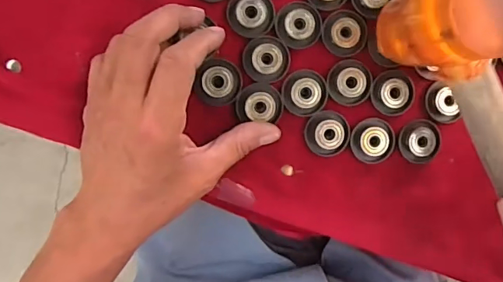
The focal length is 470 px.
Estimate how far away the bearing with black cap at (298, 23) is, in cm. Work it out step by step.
Opposite edges: (297, 2), (297, 49)
True span ≈ 3.3 cm
Span in the image = 49 - 2 = 47 px
Depth = focal length · true span / span in the image = 470 · 3.3 / 47 = 33.0 cm
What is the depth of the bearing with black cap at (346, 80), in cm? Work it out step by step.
Opposite edges: (349, 59), (349, 106)
True span ≈ 3.4 cm
Span in the image = 106 - 59 = 47 px
Depth = focal length · true span / span in the image = 470 · 3.4 / 47 = 34.0 cm
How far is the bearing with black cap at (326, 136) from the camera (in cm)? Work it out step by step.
Opposite edges: (326, 110), (326, 157)
True span ≈ 3.4 cm
Span in the image = 157 - 110 = 47 px
Depth = focal length · true span / span in the image = 470 · 3.4 / 47 = 34.0 cm
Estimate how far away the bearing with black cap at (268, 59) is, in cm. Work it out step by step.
Opposite edges: (241, 59), (289, 59)
True span ≈ 3.4 cm
Span in the image = 289 - 241 = 48 px
Depth = focal length · true span / span in the image = 470 · 3.4 / 48 = 33.3 cm
